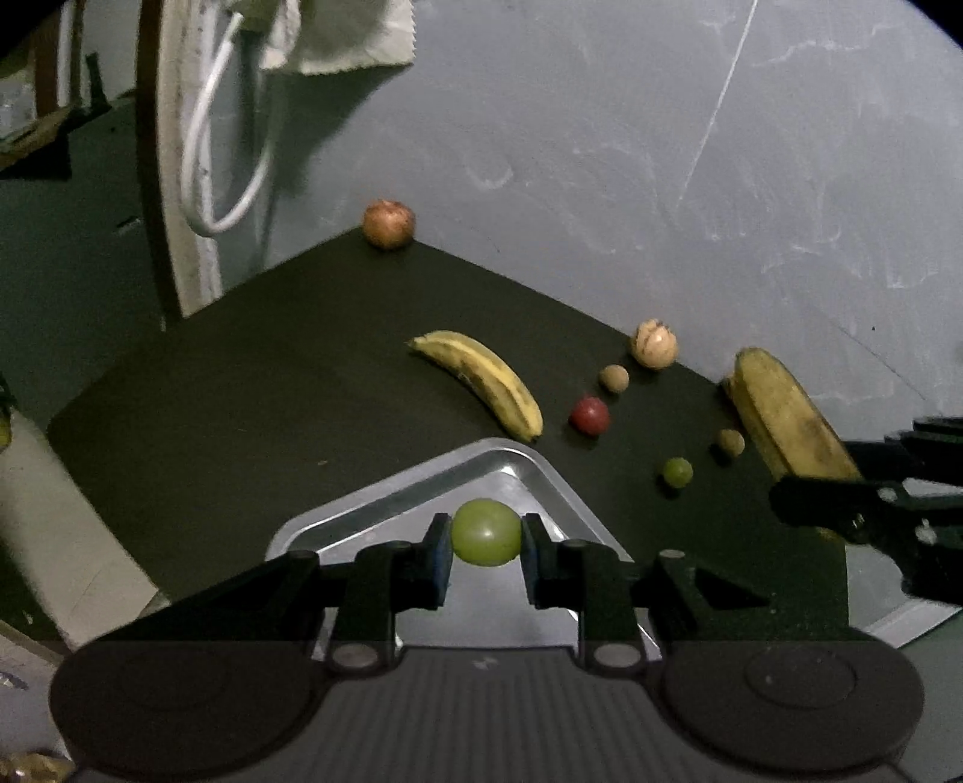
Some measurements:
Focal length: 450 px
Operator: Which object is larger in real-world size, the larger pale fruit at (655, 343) or the red round fruit at (589, 415)?
Robot: larger pale fruit
Operator: Along the camera's depth axis, is the green grape farther or closer than the shiny metal tray at (541, 475)?
Robot: closer
Operator: To reach the reddish-brown round fruit at (388, 224), which way would the red round fruit at (589, 415) need to slide across the image, right or left?
Robot: left
Operator: In relation to the larger pale fruit at (655, 343), is the reddish-brown round fruit at (388, 224) right or left in the image?
Robot: left
